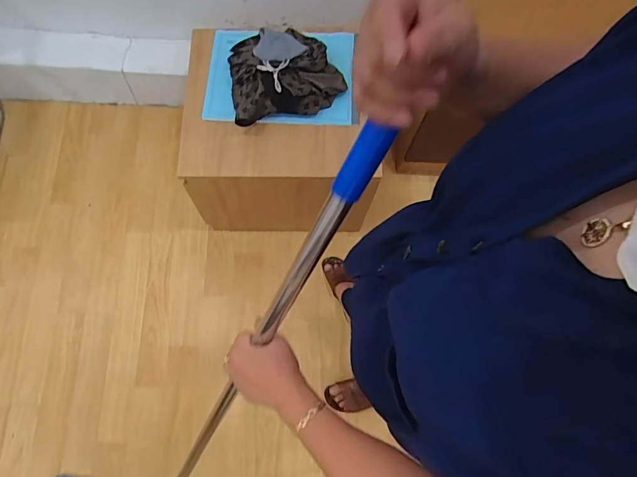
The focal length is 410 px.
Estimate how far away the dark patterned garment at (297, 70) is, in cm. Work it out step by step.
Endpoints: (230, 86), (348, 86)
Real size ~ 30.6 cm
Apparent size = 348 - 230 = 118 px
Depth = focal length * real size / apparent size = 410 * 30.6 / 118 = 106.3 cm
